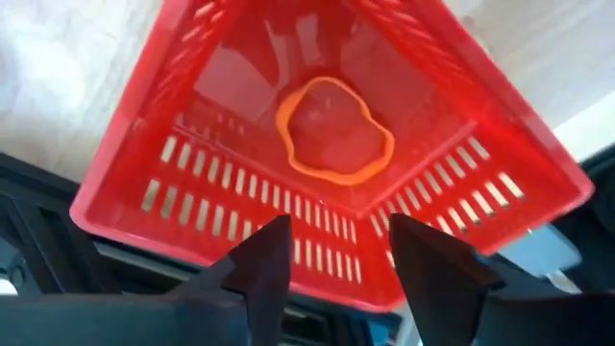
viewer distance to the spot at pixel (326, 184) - 17.9 centimeters.
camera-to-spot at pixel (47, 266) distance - 13.1 centimeters.
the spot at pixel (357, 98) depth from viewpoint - 14.2 centimeters.
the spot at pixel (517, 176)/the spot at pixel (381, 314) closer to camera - The spot at pixel (517, 176).
